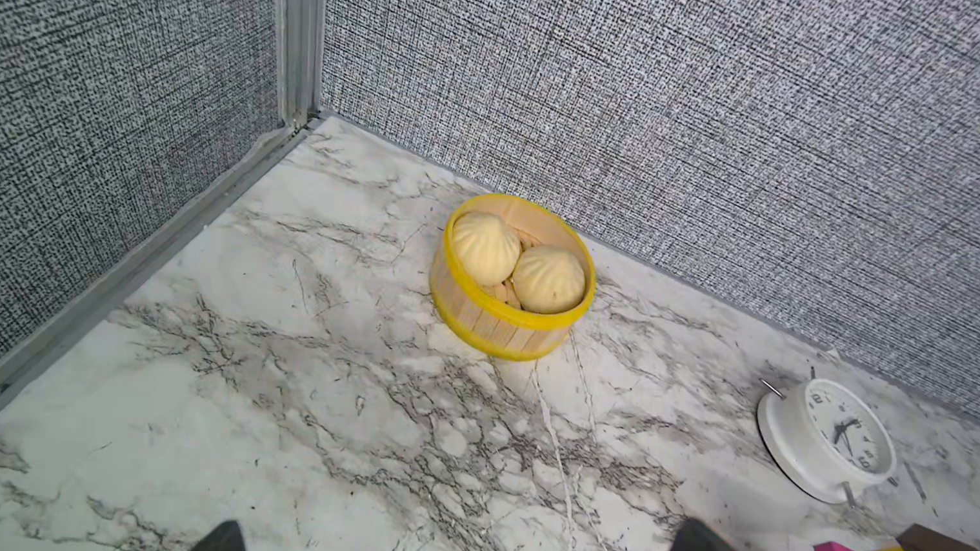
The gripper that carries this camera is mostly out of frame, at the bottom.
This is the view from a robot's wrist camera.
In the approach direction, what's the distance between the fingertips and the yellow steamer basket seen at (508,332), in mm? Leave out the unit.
283
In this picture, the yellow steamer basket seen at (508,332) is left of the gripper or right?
right
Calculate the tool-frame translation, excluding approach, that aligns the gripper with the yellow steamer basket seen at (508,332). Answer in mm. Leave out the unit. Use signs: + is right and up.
54, -118
